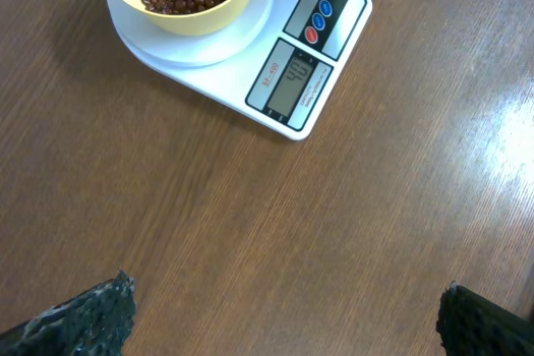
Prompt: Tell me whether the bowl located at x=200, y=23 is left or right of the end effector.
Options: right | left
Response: left

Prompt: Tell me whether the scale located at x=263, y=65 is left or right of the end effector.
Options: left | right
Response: left

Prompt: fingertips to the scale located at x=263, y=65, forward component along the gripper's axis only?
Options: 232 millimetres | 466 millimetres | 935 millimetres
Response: 232 millimetres

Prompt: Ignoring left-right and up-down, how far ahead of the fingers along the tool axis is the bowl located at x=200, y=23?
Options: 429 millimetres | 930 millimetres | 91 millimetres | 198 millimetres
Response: 198 millimetres

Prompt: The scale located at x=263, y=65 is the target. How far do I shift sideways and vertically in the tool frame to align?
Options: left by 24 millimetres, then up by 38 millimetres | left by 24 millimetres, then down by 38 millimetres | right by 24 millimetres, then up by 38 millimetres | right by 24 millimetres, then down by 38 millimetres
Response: left by 24 millimetres, then up by 38 millimetres

